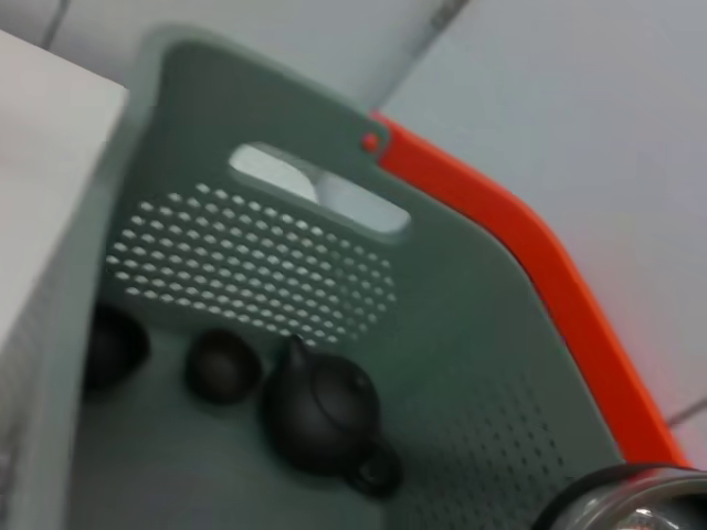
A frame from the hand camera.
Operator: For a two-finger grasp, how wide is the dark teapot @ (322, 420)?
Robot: 0.090 meters
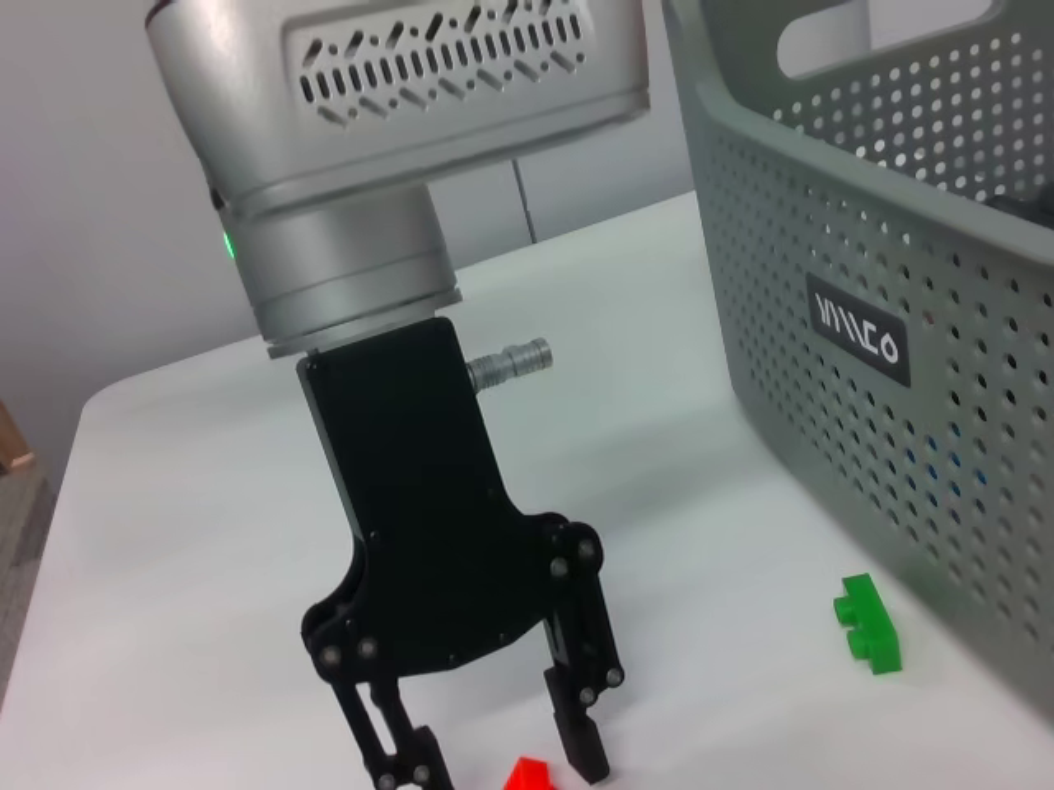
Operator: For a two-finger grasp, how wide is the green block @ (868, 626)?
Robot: 0.015 meters
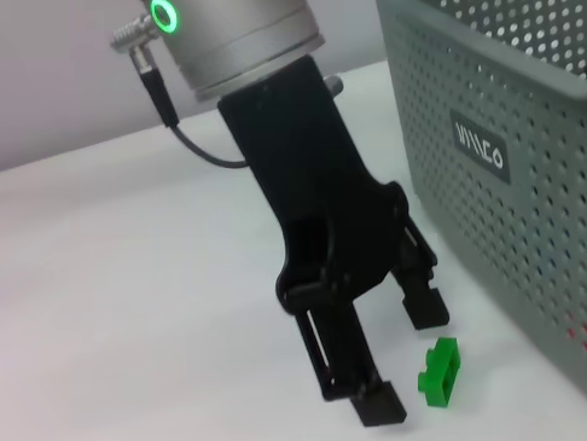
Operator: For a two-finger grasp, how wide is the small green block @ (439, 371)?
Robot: 0.016 meters
